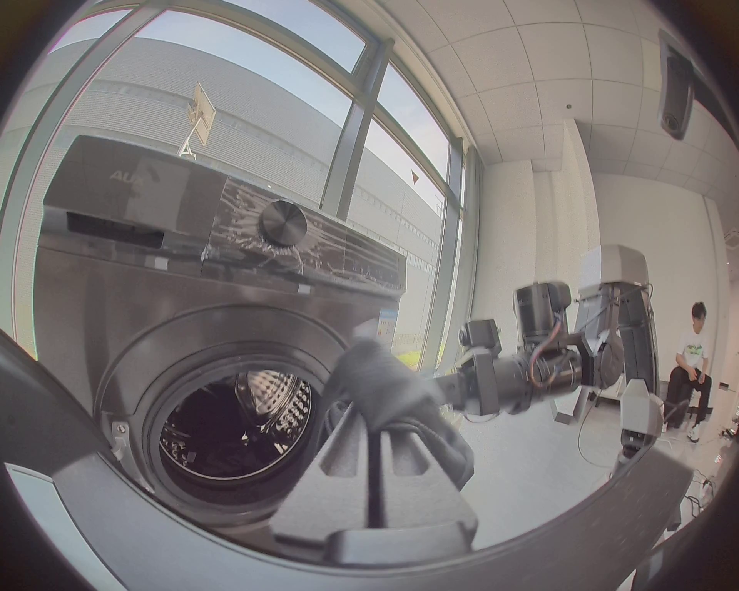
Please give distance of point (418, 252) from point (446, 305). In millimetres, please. 653
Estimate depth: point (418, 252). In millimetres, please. 1724
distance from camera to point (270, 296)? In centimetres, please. 23.3
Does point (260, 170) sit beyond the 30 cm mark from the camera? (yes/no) Yes
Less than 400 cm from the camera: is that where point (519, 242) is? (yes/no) Yes
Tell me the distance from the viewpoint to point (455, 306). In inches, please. 80.3
